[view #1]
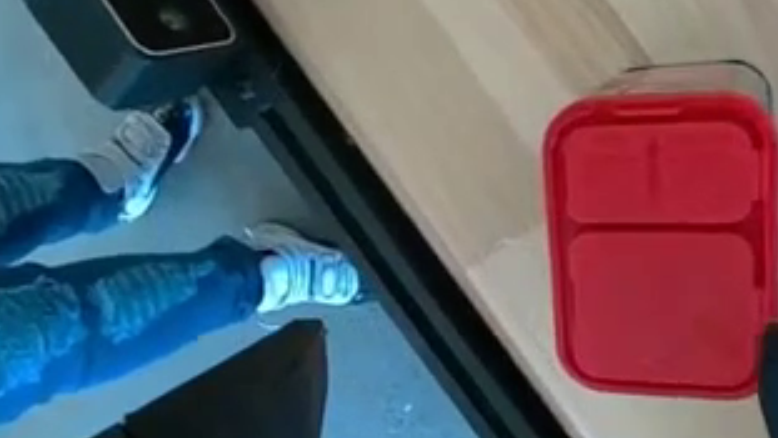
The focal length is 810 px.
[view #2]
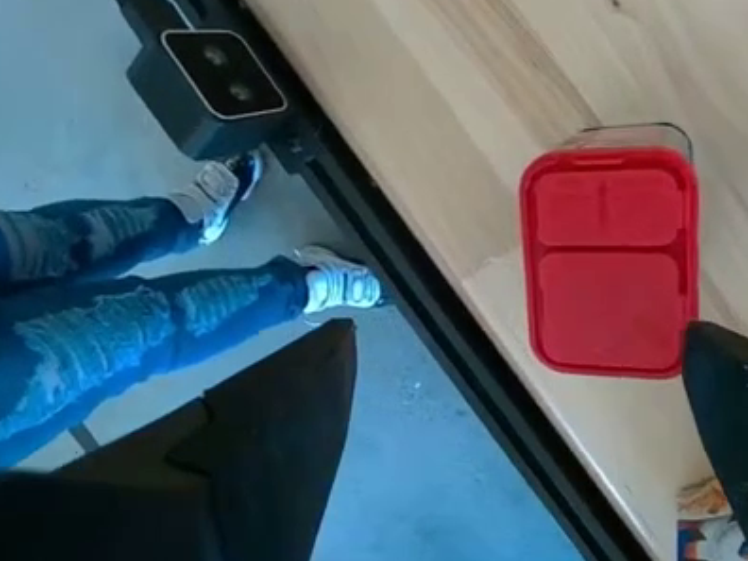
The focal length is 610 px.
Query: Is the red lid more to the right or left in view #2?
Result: Right
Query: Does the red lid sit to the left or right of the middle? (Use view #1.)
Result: Right
